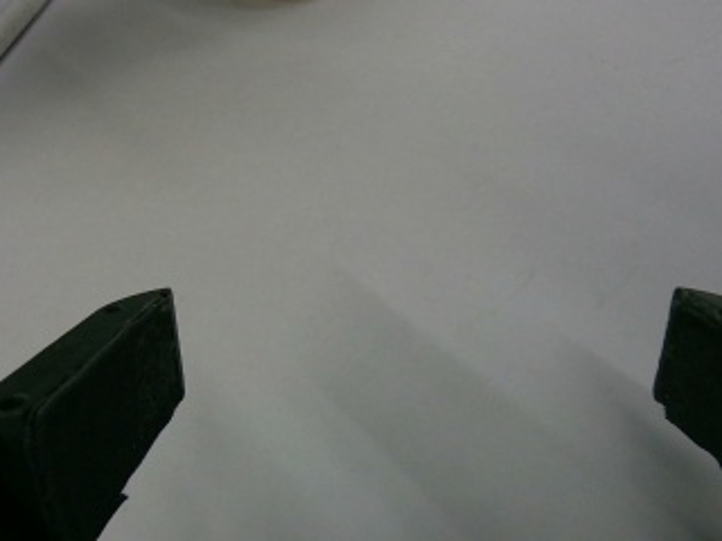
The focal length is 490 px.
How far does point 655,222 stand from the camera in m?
0.132

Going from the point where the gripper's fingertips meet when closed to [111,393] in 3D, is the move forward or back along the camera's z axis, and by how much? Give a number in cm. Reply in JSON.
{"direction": "back", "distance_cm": 4.2}

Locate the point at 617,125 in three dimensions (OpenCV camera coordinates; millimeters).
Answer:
(81, -46, 152)

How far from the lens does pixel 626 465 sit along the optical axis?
105 mm

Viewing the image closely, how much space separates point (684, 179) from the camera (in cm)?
13.7

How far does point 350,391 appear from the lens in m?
0.129

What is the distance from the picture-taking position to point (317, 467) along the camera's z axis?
0.121 metres

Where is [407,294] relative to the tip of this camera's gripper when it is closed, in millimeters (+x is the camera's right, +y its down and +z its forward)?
(2, 0, 28)

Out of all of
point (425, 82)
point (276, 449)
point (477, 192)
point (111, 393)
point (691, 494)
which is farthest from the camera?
point (425, 82)

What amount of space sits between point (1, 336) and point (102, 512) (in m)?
0.135

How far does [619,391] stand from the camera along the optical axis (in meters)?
0.113

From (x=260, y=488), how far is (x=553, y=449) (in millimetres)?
71

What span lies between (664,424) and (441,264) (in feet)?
0.220

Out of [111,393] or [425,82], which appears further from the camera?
[425,82]

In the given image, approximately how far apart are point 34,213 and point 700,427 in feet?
0.755

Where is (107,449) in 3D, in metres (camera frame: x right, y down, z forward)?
(-0.036, 0.025, 0.069)

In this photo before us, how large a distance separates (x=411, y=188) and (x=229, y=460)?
9.7 cm

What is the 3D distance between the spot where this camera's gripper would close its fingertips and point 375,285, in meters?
0.033

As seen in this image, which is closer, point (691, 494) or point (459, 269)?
point (691, 494)

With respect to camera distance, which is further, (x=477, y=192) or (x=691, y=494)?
(x=477, y=192)

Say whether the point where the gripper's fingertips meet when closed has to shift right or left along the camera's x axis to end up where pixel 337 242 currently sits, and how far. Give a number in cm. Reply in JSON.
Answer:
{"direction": "left", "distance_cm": 1.9}

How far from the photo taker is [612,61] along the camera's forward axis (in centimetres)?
16.6

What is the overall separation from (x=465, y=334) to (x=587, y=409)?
0.034 meters

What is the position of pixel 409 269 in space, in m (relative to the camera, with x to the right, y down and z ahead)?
(0.014, 0.000, 0.144)

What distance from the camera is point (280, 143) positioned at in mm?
186

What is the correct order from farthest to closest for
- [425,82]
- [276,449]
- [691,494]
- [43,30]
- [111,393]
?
[43,30] > [425,82] > [276,449] > [691,494] > [111,393]

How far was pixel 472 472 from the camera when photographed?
112 mm
